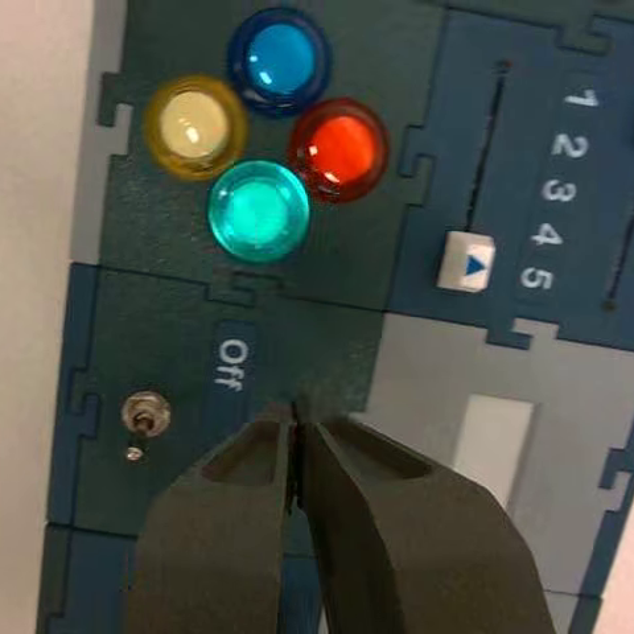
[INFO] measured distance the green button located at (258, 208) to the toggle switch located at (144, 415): 8.3 centimeters.
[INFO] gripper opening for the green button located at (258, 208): 3.3 centimeters.
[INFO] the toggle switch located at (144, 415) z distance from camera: 20.0 centimeters.
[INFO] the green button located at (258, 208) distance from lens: 18.0 centimeters.
